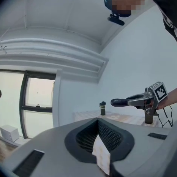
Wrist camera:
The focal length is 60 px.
1. What's the range from the camera to the spot at 53,67?
[A] 82 inches
[B] 48 inches
[C] 139 inches
[D] 236 inches
[B] 48 inches
2. What depth does the camera see the spot at 130,81 at?
[A] 12 inches
[B] 8 inches
[C] 18 inches
[D] 26 inches
[D] 26 inches
3. From this vantage point, how far off is the eggplant at 117,103?
[A] 1 inch
[B] 10 inches
[C] 3 inches
[D] 5 inches
[B] 10 inches
